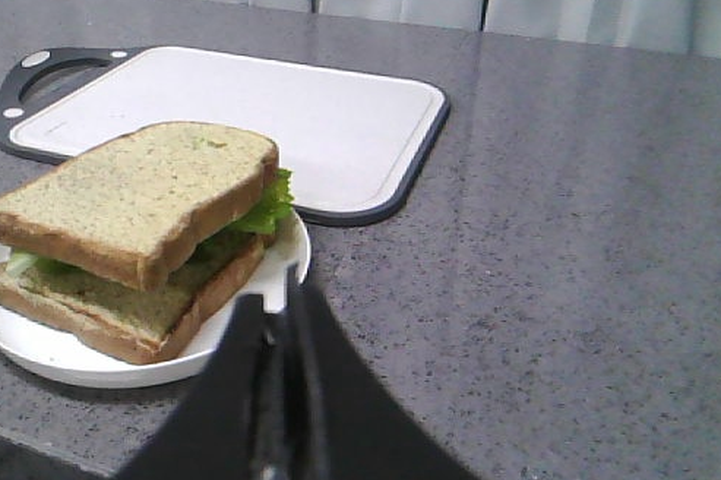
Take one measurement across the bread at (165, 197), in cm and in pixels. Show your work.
Real size ≈ 13.7 cm
Edge pixels: (48, 256), (274, 143)
Size in pixels = √((274 − 48)² + (256 − 143)²) = 253 px
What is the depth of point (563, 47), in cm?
74.0
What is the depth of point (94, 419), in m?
0.318
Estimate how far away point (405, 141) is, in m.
0.539
